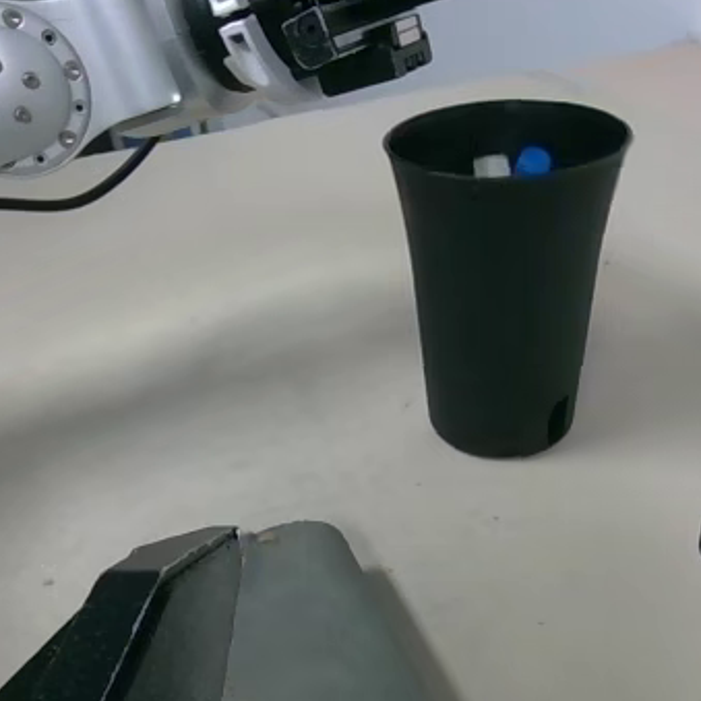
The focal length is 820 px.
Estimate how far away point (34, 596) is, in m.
0.277
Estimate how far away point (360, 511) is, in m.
0.297
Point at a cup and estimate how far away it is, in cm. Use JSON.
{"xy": [507, 280], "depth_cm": 25.5}
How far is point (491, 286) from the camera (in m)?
0.258
